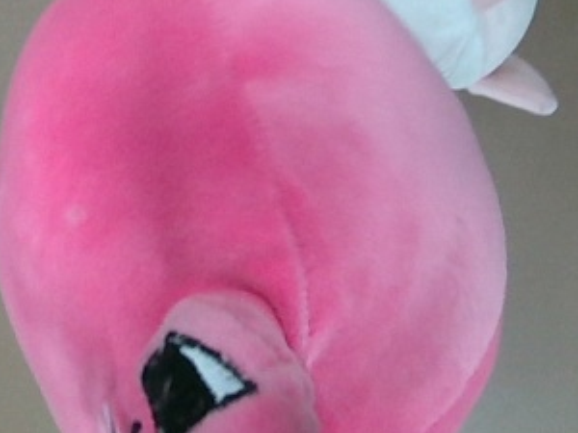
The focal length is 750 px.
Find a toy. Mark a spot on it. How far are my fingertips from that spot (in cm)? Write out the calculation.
Where the fingertips would meet: pixel (242, 424), depth ≈ 16.4 cm
Toy: pixel (251, 245), depth ≈ 13.7 cm
Ahead = object depth - fingertip depth = 13.7 - 16.4 = -2.7 cm
Right of the fingertips ≈ 0.3 cm
Down from the fingertips ≈ -4.3 cm
Distance = √(ahead² + right² + down²) = √((-2.7)² + 0.3² + (-4.3)²) = 5.1 cm
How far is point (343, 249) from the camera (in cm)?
14.2
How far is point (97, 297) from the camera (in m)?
0.14
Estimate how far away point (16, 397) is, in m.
0.62
